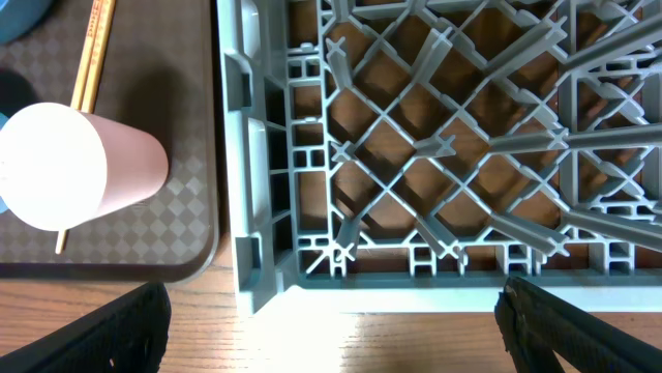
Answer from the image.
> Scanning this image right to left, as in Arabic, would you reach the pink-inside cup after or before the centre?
After.
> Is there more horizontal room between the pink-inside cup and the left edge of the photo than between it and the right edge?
No.
